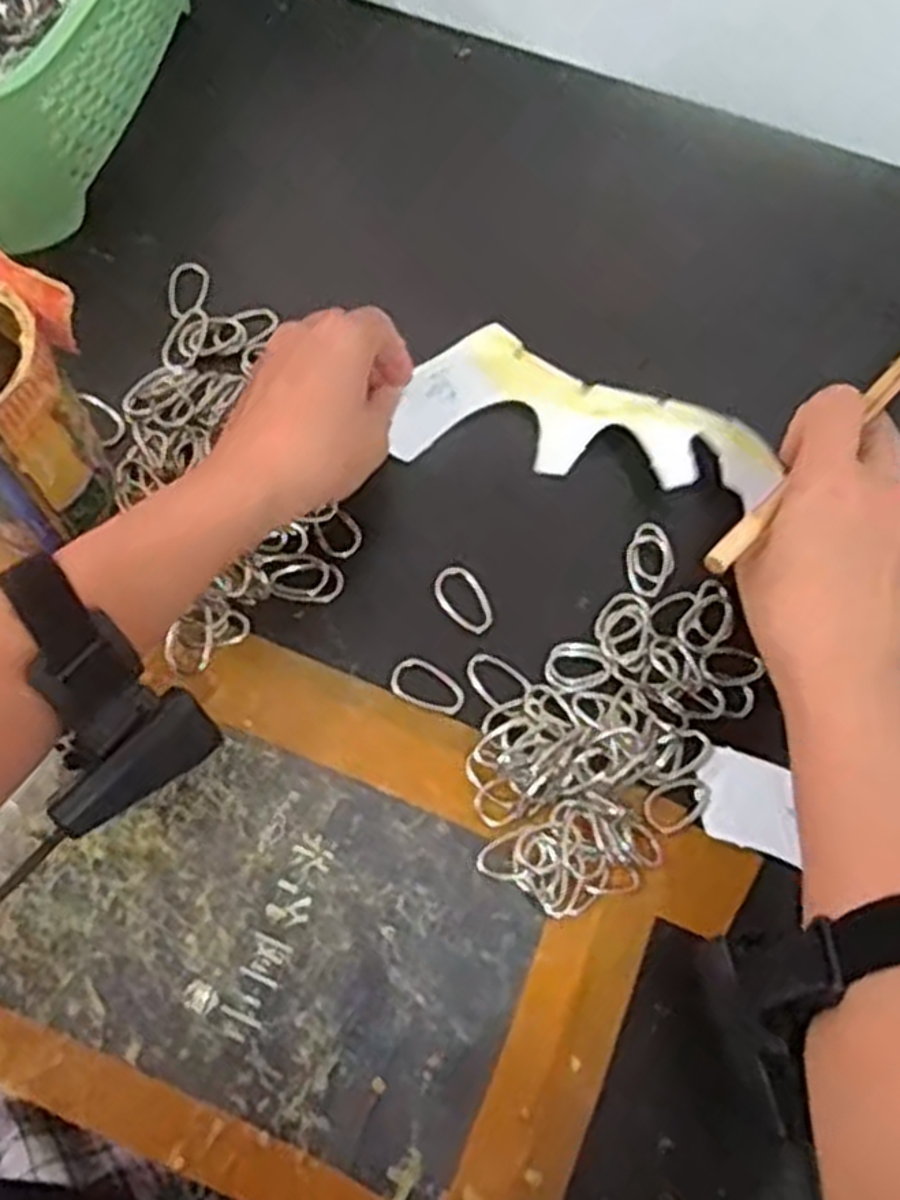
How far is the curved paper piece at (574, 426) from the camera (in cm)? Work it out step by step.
Opposite edges: (394, 414), (781, 471)
Real size ≈ 19.1 cm
Apparent size = √((781 - 394)² + (471 - 414)²) = 391 px
Focal length ≈ 1020 px
Depth = focal length · real size / apparent size = 1020 · 19.1 / 391 = 49.8 cm
